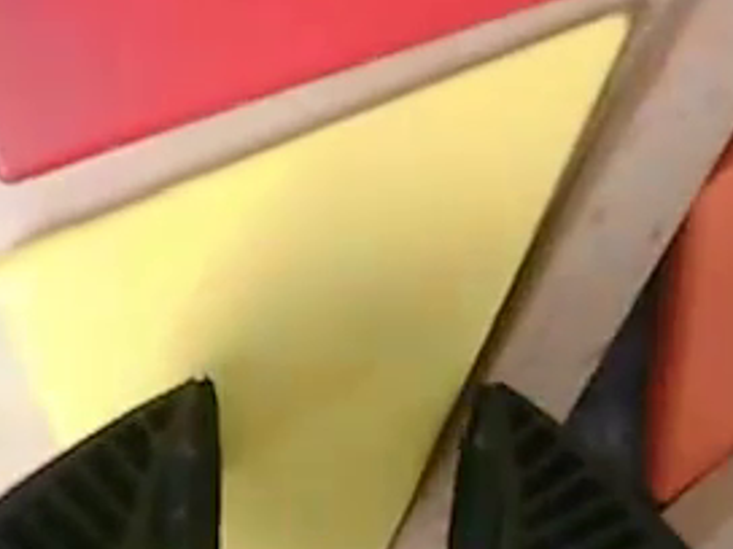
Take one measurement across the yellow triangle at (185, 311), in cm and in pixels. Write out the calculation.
True span ≈ 4.6 cm
Edge pixels: (32, 240), (440, 430)
Apparent span = sqrt((440 - 32)^2 + (430 - 240)^2) = 450 px
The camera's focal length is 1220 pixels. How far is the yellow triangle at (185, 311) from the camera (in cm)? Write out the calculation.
Distance from the camera = focal length * true span / apparent span = 1220 * 4.6 / 450 = 12.5 cm
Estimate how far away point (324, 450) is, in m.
0.13
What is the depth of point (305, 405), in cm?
12.7
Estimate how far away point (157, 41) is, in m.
0.12
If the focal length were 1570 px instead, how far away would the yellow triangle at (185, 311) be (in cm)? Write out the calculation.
Distance from the camera = focal length * true span / apparent span = 1570 * 4.6 / 450 = 16.0 cm
